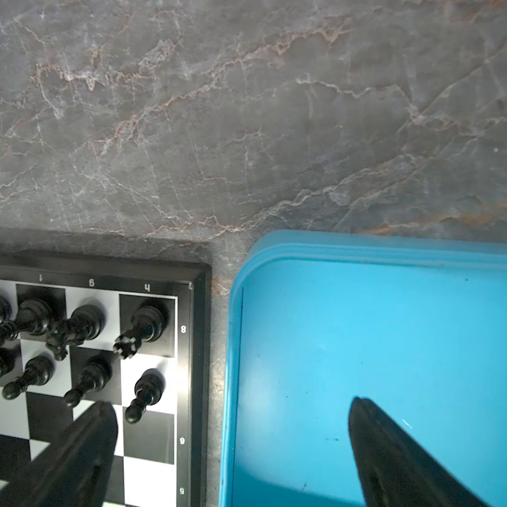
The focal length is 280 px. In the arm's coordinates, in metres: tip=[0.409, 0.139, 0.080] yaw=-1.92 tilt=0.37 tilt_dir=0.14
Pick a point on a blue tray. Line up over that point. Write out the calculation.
Blue tray: at (450, 351)
Where the gripper would land: (234, 390)
Gap right in the image ≈ 0.103 m
Gap up in the image ≈ -0.004 m
Image right, in the arm's axes = (cos(yaw), sin(yaw)) = (cos(-1.92), sin(-1.92)) = (-0.342, -0.940)
Image up, in the arm's axes = (-sin(yaw), cos(yaw)) = (0.940, -0.342)
Move = gap right × image right + gap up × image up = 0.103 × (-0.342, -0.940) + (-0.004) × (0.940, -0.342) = (-0.039, -0.095) m
Goal = tip + move = (0.409, 0.139) + (-0.039, -0.095) = (0.370, 0.044) m
Distance to move = √((-0.039)² + (-0.095)²) = 0.103 m
Lined up to begin with (within 0.02 m)? 0.103 ≥ 0.02, so no
